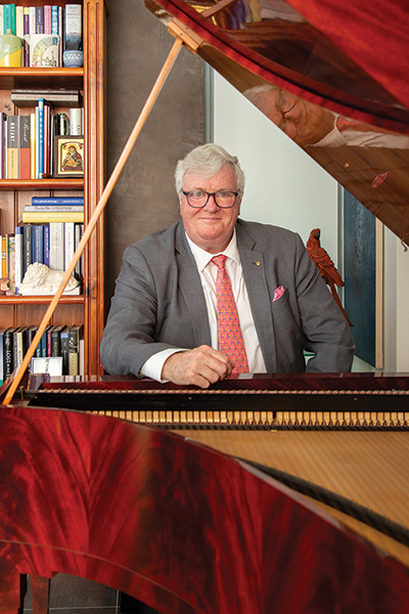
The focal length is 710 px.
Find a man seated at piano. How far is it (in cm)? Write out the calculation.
Pixel: (221, 291)
Opposite edges: (127, 250), (352, 350)
Size in pixels = sqrt((352 - 127)**2 + (350 - 250)**2) = 246 px
True size ~ 63.0 cm
Distance from the camera = focal length * true size / size in pixels = 710 * 63.0 / 246 = 181.8 cm
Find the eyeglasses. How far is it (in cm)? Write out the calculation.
Pixel: (203, 199)
Opposite edges: (186, 198), (235, 199)
Size in pixels = sqrt((235 - 186)**2 + (199 - 198)**2) = 49 px
True size ~ 12.6 cm
Distance from the camera = focal length * true size / size in pixels = 710 * 12.6 / 49 = 182.6 cm
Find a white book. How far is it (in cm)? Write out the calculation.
Pixel: (18, 255)
Opposite edges: (16, 289), (18, 226)
Size in pixels = sqrt((18 - 16)**2 + (289 - 226)**2) = 63 px
True size ~ 19.6 cm
Distance from the camera = focal length * true size / size in pixels = 710 * 19.6 / 63 = 220.9 cm
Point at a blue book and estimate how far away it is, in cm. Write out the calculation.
Pixel: (41, 138)
Opposite edges: (40, 178), (41, 98)
Size in pixels = sqrt((41 - 40)**2 + (178 - 98)**2) = 80 px
True size ~ 24.9 cm
Distance from the camera = focal length * true size / size in pixels = 710 * 24.9 / 80 = 221.0 cm
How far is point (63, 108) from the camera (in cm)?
227.6
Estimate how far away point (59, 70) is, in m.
2.147
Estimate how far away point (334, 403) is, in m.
1.372
